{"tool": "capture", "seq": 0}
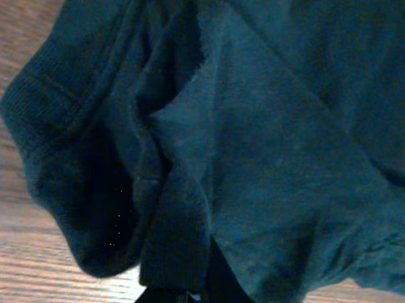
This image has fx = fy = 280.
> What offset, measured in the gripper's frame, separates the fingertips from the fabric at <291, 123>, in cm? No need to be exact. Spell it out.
four centimetres right / three centimetres up / four centimetres forward
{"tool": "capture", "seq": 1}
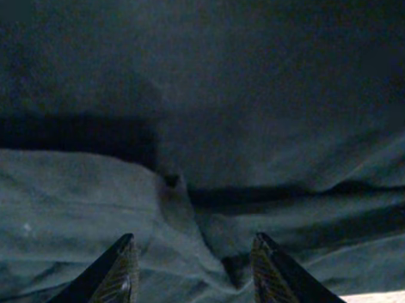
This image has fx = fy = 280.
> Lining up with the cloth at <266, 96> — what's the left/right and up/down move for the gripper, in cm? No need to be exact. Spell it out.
four centimetres right / three centimetres up
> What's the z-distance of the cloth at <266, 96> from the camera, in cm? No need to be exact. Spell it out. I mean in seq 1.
fourteen centimetres
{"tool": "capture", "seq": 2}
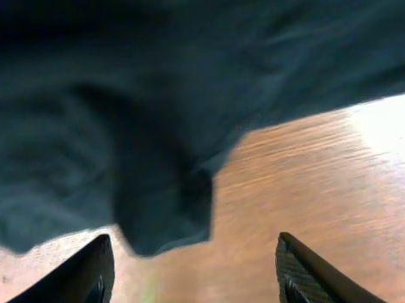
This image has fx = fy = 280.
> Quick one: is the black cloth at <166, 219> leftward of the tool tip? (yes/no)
yes
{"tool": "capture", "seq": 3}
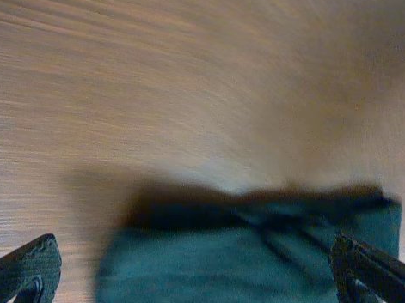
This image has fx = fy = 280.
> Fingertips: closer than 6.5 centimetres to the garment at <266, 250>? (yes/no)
no
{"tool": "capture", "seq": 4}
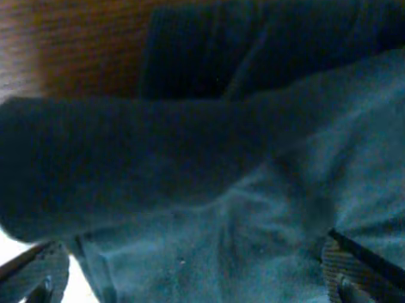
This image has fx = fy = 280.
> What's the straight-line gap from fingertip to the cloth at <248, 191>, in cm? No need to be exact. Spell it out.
three centimetres
